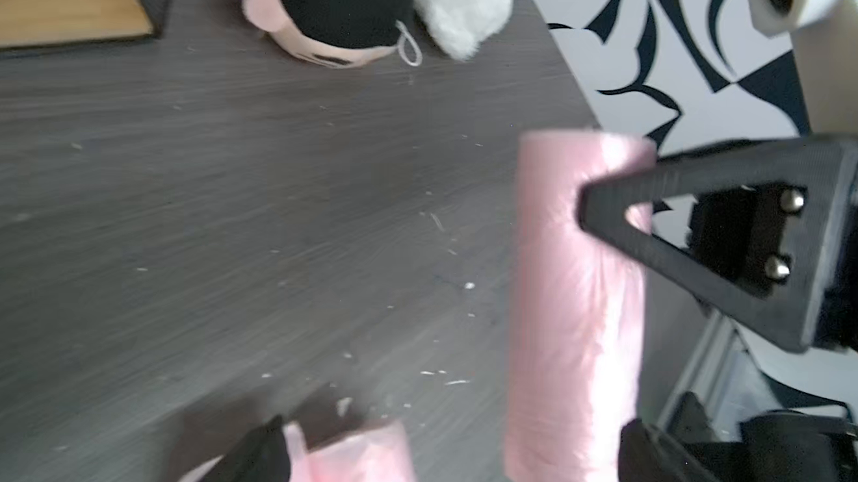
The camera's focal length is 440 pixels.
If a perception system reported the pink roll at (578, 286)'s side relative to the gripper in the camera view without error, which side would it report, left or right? right
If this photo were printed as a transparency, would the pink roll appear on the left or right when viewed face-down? left
